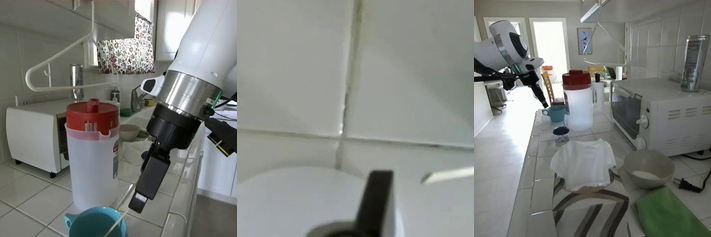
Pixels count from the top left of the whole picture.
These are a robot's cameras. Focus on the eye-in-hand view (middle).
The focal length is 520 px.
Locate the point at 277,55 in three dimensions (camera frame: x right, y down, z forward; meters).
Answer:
(-0.035, -0.029, 0.254)

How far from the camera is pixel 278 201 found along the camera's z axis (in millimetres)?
274

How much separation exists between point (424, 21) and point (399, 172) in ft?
0.32

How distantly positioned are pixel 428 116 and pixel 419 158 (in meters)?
0.03

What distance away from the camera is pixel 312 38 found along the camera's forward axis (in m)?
0.25

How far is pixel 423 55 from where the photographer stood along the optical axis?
25.2cm

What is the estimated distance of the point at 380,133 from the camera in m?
0.28

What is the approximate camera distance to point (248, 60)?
0.26 meters

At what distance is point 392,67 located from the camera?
25.6cm

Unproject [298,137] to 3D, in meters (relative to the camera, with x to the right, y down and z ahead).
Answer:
(-0.029, 0.010, 0.284)

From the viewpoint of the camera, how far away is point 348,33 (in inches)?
9.70

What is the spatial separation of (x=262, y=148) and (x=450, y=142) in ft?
0.33

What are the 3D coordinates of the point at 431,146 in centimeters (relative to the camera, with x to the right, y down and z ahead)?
(4.3, 1.6, 28.8)

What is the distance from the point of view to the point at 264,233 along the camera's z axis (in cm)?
25.6

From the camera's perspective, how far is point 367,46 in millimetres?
250

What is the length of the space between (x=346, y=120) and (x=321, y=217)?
0.168ft
